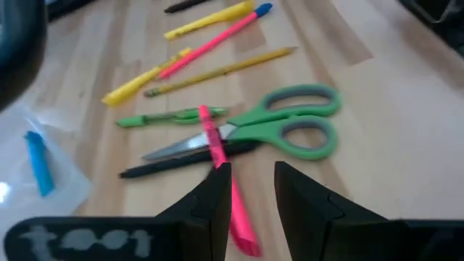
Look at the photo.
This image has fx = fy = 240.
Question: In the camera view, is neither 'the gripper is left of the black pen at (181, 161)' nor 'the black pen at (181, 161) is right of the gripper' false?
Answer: No.

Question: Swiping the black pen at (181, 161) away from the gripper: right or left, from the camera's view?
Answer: Left.

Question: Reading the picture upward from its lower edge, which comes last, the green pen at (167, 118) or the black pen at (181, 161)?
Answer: The green pen.

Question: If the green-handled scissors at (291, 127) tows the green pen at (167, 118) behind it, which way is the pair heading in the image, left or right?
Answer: Right.

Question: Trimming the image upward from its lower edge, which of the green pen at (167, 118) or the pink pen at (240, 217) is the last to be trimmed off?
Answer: The green pen.

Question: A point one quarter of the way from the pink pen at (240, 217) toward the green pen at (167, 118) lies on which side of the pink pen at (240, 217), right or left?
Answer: Left.

